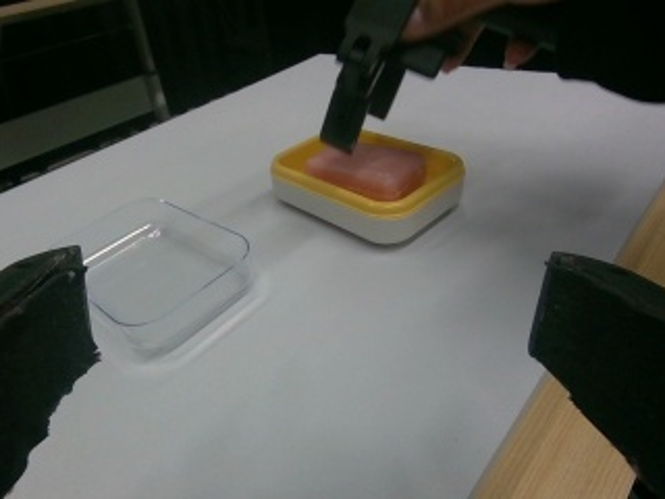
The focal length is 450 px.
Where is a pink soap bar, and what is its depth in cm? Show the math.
Pixel: (383, 171)
Opposite edges: (308, 161), (423, 180)
Span in pixels = √((423 - 308)² + (180 - 161)²) = 117 px
Actual span ≈ 8.4 cm
Distance from the camera = focal length × actual span / span in pixels = 450 × 8.4 / 117 = 32.3 cm
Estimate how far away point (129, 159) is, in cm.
50.6
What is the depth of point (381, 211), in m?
0.30
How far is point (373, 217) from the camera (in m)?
0.30
